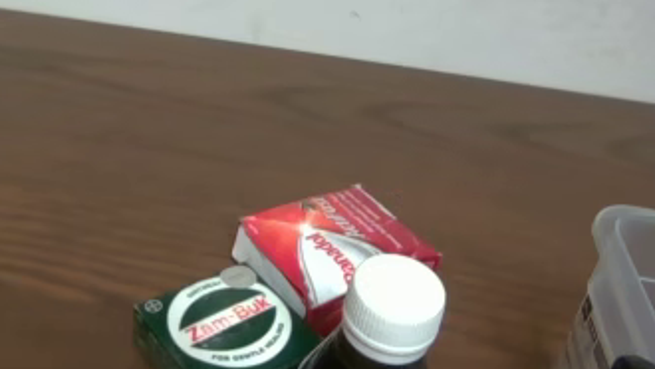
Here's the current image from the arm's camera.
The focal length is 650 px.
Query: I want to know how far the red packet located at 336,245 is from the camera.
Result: 327 millimeters
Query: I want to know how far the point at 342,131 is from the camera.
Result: 500 millimeters
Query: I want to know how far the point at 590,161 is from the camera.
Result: 523 millimeters
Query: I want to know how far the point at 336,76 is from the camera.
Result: 578 millimeters
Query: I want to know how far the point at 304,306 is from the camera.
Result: 302 millimeters
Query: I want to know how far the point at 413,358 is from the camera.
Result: 203 millimeters
